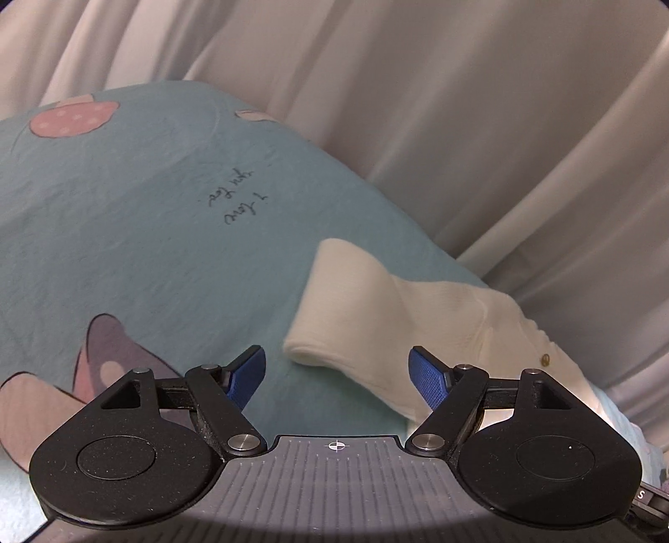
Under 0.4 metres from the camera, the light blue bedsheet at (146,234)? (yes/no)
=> yes
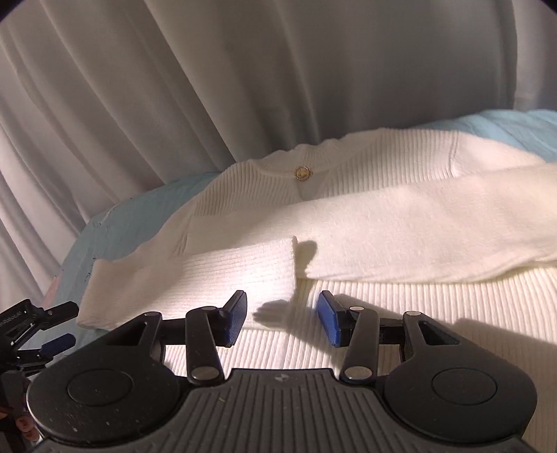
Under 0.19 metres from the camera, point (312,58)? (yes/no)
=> no
